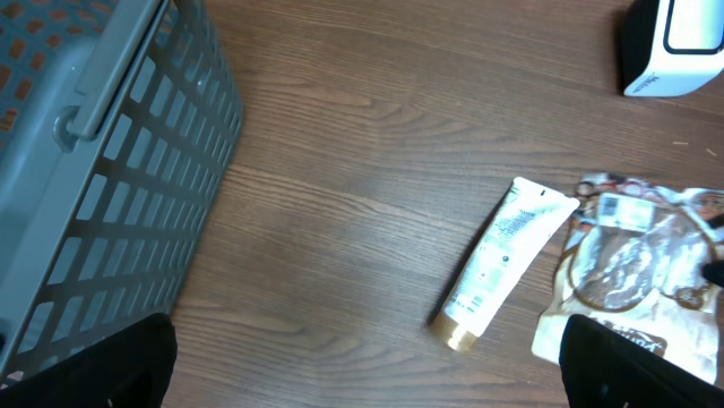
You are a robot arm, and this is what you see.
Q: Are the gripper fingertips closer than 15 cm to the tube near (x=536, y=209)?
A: no
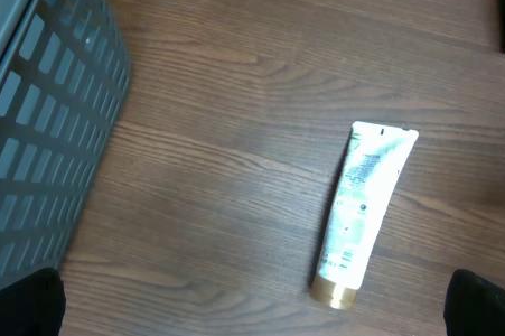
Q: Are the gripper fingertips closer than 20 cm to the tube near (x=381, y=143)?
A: no
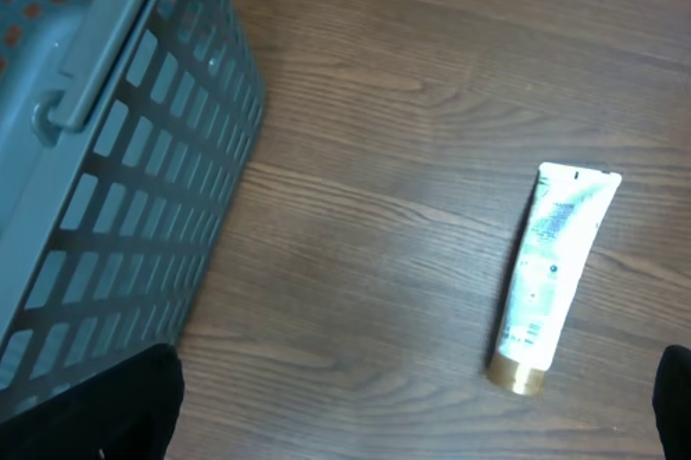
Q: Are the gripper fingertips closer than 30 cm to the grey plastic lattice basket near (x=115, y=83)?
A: yes
